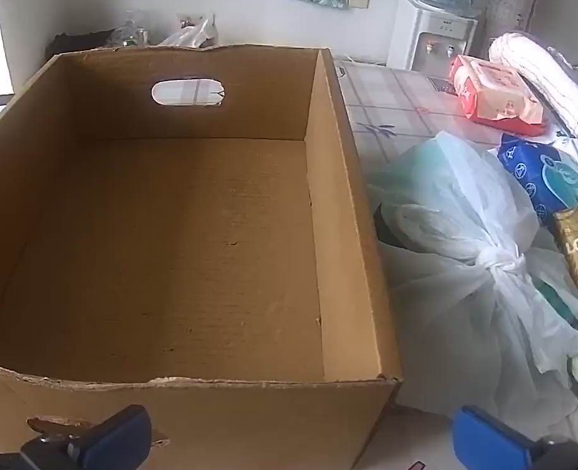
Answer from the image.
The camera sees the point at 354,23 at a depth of 76.1 inches.
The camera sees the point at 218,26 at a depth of 75.6 inches.
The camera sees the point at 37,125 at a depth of 15.7 inches.
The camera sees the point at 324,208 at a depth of 14.3 inches.
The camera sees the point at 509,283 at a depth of 10.8 inches.
